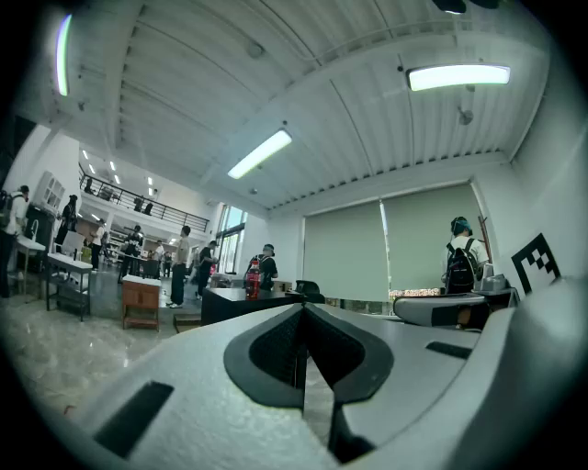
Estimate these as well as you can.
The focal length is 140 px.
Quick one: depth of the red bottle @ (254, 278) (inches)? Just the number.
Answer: 23.1
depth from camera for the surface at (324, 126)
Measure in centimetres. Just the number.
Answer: 146.9
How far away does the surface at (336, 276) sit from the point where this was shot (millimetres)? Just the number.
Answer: 2524
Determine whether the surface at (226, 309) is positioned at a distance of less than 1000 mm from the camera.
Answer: yes
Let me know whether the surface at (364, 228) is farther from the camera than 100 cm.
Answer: yes
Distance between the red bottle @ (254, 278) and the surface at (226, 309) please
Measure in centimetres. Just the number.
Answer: 17.8
